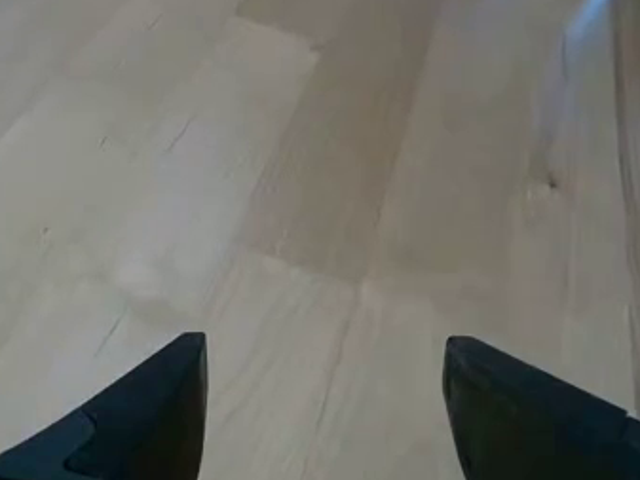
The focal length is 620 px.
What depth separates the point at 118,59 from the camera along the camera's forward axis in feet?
0.836

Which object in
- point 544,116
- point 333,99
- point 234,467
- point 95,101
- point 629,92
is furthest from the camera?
point 629,92

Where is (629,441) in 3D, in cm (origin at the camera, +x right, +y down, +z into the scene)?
(3.4, 2.2, 7.0)

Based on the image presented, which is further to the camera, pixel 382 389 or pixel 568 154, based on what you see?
pixel 568 154

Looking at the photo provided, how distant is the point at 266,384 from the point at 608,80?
246 millimetres

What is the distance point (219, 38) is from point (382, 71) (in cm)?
7.6

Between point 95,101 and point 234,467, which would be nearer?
point 234,467

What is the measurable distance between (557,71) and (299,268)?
0.190 metres

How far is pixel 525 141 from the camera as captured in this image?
0.910ft

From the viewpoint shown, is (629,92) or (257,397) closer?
(257,397)

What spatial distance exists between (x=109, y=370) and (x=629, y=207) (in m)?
0.214

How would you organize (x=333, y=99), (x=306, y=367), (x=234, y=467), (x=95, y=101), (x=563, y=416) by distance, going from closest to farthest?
(x=563, y=416) < (x=234, y=467) < (x=306, y=367) < (x=95, y=101) < (x=333, y=99)

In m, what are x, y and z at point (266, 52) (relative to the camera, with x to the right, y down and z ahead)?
(-0.025, -0.085, 0.280)

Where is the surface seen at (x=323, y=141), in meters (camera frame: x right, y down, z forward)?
(0.001, -0.039, 0.250)

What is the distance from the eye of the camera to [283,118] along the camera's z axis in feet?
0.830

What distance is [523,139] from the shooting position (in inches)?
10.95

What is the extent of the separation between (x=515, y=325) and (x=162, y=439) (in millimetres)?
163

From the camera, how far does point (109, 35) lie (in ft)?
0.868

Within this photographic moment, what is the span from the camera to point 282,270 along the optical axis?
0.674 ft

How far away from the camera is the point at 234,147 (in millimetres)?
237

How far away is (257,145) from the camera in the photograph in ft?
0.787

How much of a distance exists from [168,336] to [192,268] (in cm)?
2.7

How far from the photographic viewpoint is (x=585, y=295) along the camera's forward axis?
0.228 meters
